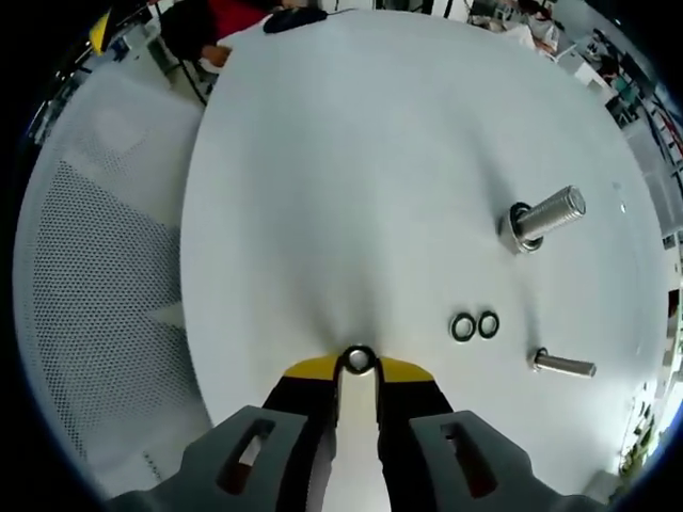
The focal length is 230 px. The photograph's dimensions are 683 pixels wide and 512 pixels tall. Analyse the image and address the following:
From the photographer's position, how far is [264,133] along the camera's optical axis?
14.8cm

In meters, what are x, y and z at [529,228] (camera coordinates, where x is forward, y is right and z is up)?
(0.105, 0.109, 0.020)

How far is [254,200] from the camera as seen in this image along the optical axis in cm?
13.7

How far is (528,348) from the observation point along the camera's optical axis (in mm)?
115

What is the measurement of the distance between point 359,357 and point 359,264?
0.05m

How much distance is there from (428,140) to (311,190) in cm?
9.5

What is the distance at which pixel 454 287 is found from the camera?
0.409 ft

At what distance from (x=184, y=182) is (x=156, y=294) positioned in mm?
95

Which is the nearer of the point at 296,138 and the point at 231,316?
the point at 231,316

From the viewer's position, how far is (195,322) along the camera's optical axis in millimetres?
122

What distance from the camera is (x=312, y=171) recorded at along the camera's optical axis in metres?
0.14

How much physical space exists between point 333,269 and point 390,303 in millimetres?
37

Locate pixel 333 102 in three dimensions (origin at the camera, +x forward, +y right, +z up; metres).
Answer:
(0.153, -0.013, 0.130)

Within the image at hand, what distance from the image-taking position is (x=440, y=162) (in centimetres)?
14.1

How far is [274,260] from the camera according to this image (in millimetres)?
129

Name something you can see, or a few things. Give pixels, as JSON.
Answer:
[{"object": "small thin silver upright bolt", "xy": [564, 366]}, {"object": "small silver ring washer", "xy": [358, 360]}]

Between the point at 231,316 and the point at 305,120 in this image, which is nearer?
the point at 231,316
